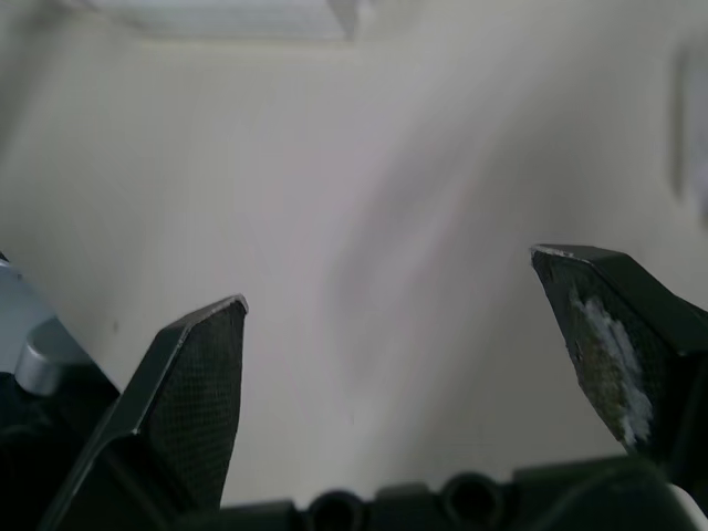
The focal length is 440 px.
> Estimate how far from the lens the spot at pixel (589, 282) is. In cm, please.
Approx. 7.6 cm
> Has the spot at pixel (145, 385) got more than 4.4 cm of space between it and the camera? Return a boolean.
True
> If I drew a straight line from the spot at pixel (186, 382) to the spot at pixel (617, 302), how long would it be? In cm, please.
Approx. 7.0 cm
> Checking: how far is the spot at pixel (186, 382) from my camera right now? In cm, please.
Approx. 7.1 cm
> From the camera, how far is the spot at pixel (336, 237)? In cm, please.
Approx. 18.2 cm
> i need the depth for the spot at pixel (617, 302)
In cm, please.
Approx. 6.8 cm
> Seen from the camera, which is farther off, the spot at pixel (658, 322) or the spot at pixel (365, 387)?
The spot at pixel (365, 387)
